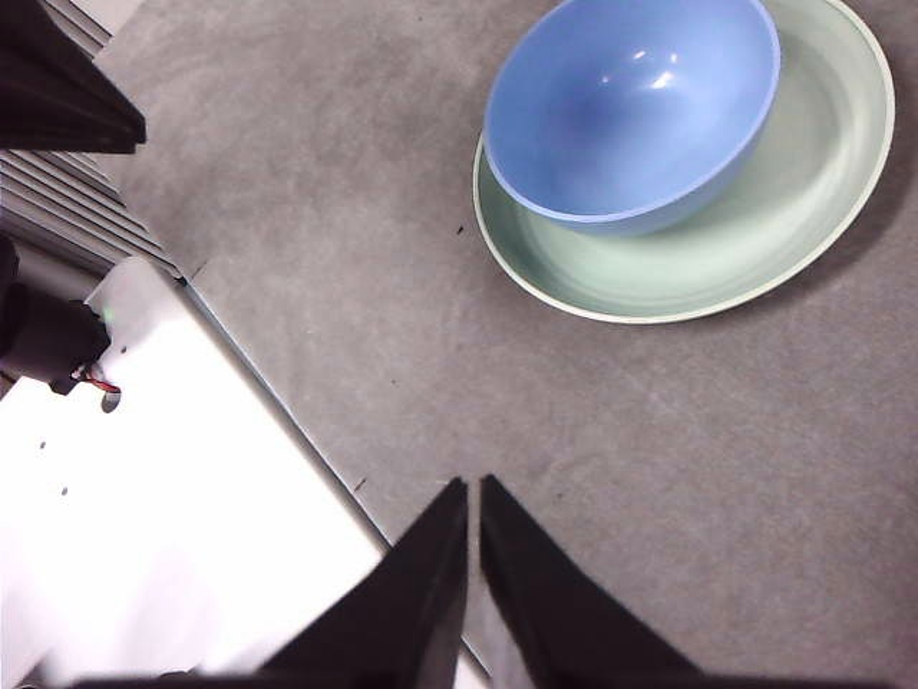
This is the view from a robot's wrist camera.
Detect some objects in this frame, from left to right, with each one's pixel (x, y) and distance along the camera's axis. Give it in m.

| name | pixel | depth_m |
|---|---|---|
| blue bowl | [608, 116] | 0.346 |
| light green plate | [822, 151] | 0.301 |

